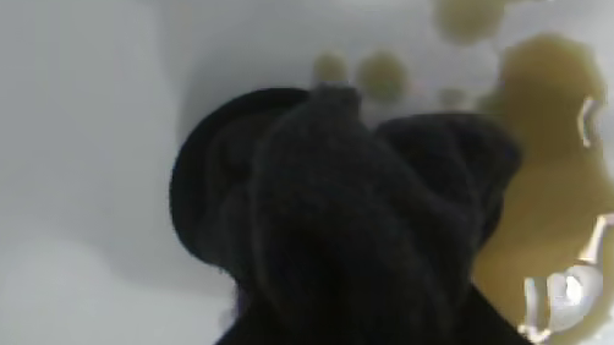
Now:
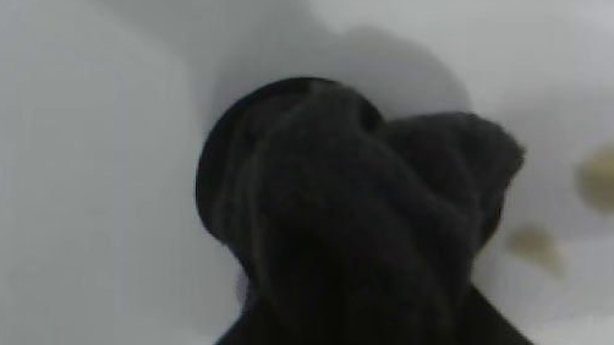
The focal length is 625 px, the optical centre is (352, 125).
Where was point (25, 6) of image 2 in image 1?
out of view
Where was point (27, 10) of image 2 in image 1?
out of view
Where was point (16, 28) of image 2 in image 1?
out of view
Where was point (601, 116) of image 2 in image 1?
out of view
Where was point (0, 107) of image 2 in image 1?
out of view
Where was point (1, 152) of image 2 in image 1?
out of view
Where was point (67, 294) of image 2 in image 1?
out of view
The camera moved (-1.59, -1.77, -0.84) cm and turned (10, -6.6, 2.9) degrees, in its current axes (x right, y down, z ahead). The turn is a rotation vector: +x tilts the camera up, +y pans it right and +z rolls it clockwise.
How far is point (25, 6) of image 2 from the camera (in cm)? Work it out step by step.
Match in image 1: out of view, so can't triangulate
Estimated depth ≈ 15.1 cm
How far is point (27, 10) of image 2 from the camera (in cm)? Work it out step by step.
Match in image 1: out of view, so can't triangulate
Estimated depth ≈ 15.1 cm
